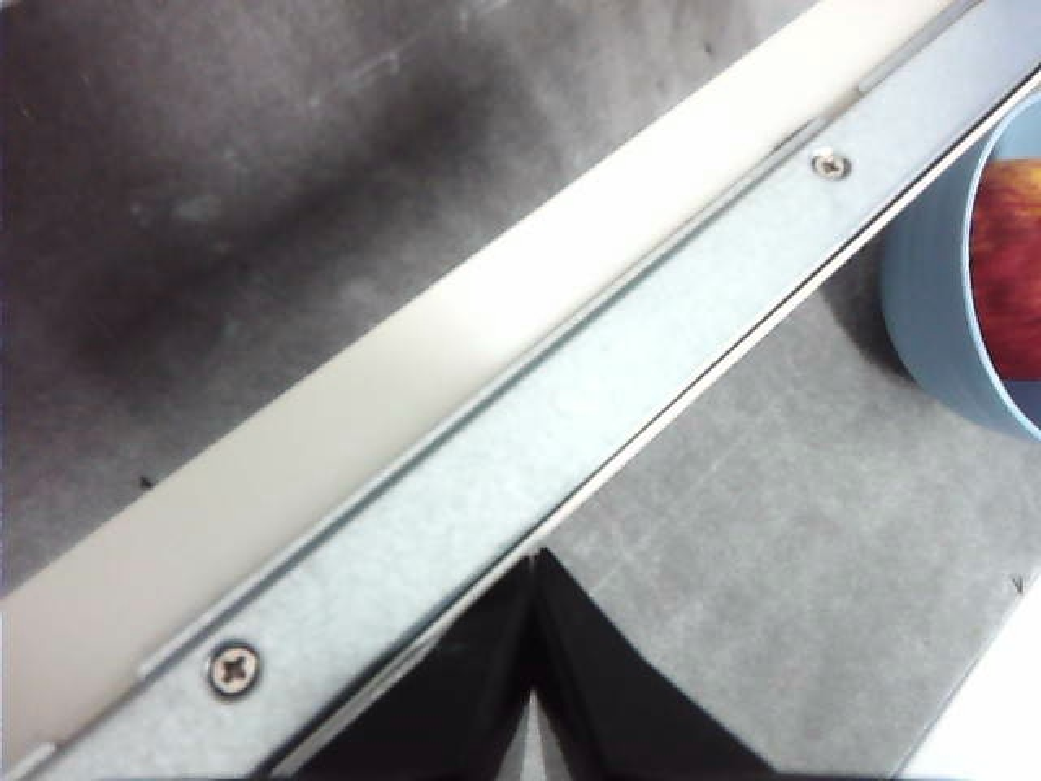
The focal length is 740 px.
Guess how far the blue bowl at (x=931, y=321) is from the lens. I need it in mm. Around 246 mm
